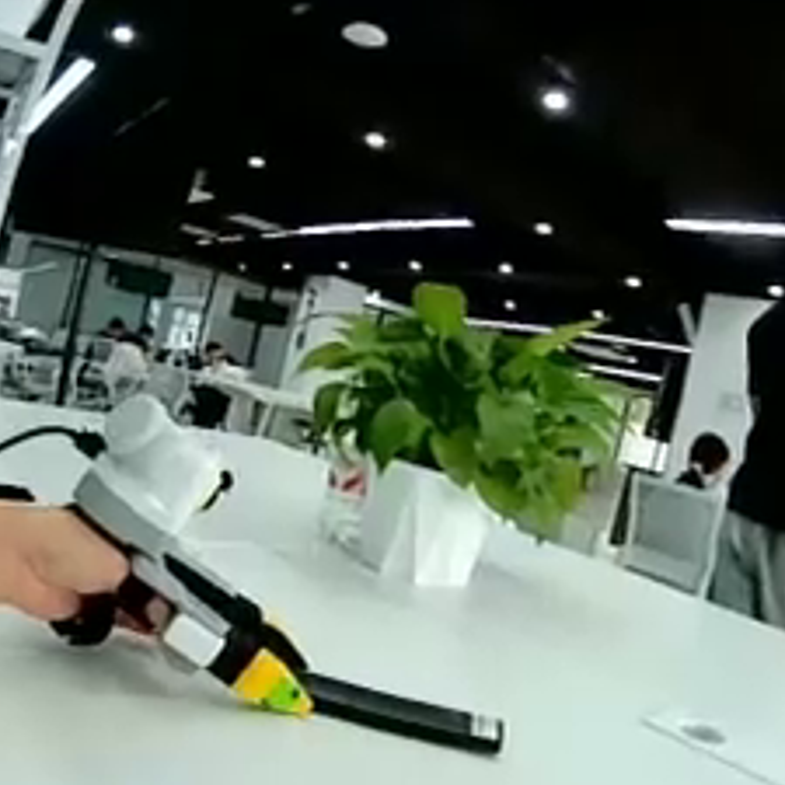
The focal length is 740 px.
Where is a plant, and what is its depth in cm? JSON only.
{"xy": [430, 389], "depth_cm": 76.4}
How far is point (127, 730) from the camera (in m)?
0.347
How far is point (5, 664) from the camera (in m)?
0.370
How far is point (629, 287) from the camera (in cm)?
520.6
